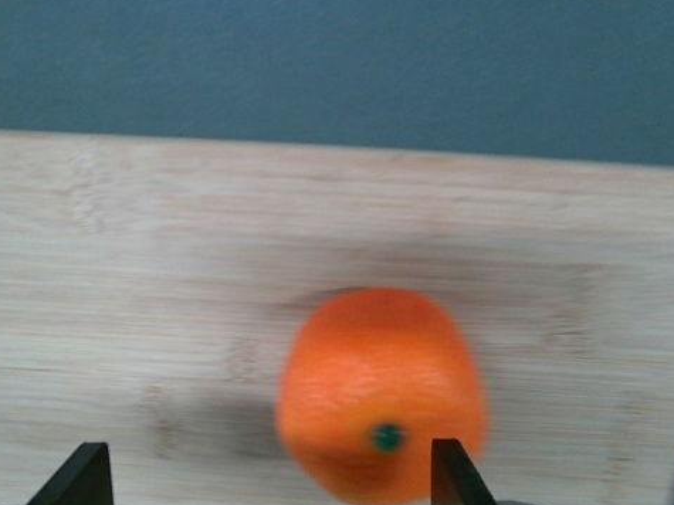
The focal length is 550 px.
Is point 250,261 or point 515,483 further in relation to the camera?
point 515,483

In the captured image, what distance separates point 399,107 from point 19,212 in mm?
143

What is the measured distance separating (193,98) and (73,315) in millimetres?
94

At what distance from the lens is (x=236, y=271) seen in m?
0.201

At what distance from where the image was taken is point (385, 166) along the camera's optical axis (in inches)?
7.60

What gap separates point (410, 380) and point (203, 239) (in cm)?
9.0

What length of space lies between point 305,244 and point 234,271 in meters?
0.028

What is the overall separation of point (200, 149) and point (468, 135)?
9.6 cm

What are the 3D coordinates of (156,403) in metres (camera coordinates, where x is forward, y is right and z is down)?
(0.215, -0.072, 0.061)

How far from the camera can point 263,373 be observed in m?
0.212

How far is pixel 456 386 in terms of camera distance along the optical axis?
16.6 centimetres

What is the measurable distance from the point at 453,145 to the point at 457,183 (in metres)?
0.017

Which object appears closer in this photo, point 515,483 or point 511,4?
point 511,4

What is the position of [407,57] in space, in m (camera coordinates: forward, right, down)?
(0.196, 0.025, -0.068)

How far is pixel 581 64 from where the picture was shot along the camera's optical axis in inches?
7.80

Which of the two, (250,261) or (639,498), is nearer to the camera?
(250,261)

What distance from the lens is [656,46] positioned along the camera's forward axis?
0.197 m

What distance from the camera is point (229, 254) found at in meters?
0.199

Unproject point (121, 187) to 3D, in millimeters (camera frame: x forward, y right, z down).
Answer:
(193, -77, -23)

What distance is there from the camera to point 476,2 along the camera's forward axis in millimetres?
192

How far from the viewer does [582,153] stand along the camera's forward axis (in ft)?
0.675
